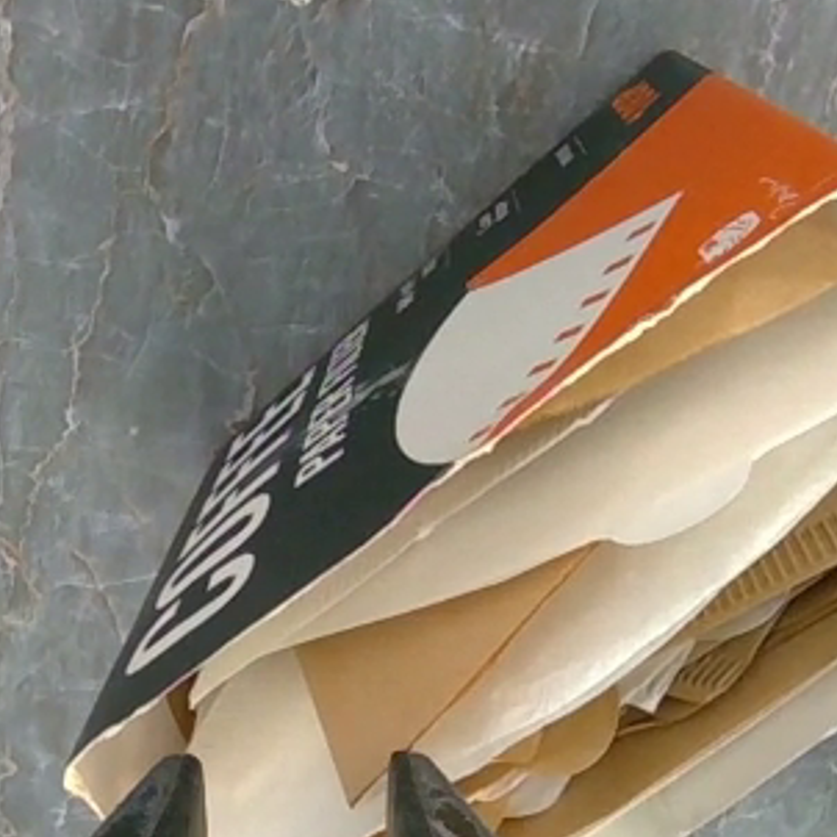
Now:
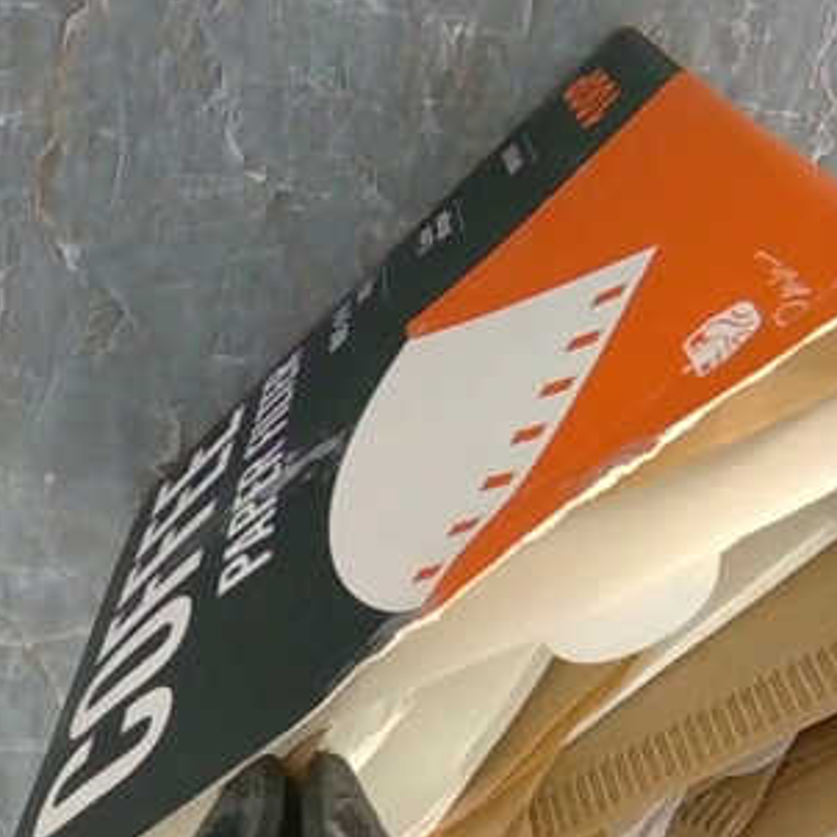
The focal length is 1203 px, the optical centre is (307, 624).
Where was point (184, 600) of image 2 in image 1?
[263, 497]
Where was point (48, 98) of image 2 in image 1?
[165, 88]
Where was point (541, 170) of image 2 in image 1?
[589, 159]
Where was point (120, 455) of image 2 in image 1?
[199, 412]
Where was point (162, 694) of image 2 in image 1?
[244, 559]
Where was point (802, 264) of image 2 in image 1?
[794, 179]
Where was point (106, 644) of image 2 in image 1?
[188, 545]
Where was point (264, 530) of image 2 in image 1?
[336, 438]
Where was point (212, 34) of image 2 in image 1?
[310, 40]
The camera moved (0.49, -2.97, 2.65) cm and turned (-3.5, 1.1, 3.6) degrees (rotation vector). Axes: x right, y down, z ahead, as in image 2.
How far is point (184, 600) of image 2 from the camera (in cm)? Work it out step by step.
Match in image 1: (263, 497)
Lens distortion: small
Corrected for the turn = (263, 497) rotated by (3.5, -1.1, -3.6) degrees = (229, 426)
Shift in y = 426 − 600 = -174 px
Pixels from centre = 426 − 624 = -198 px
Depth = (focal length × move down − pixels from centre × move ahead) / shift = (1203 × (-2.97) − (-198) × 2.65) / (-174) = (-3572.91 − (-524.7)) / (-174) = -3048.21 / (-174) = 17.5 cm
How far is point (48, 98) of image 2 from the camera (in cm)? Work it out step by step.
Match in image 1: (165, 88)
Lens distortion: small
Corrected for the turn = (165, 88) rotated by (3.5, -1.1, -3.6) degrees = (100, 7)
Shift in y = 7 − 98 = -91 px
Pixels from centre = 7 − 624 = -617 px
Depth = (focal length × move down − pixels from centre × move ahead) / shift = (1203 × (-2.97) − (-617) × 2.65) / (-91) = (-3572.91 − (-1635.05)) / (-91) = -1937.86 / (-91) = 21.3 cm
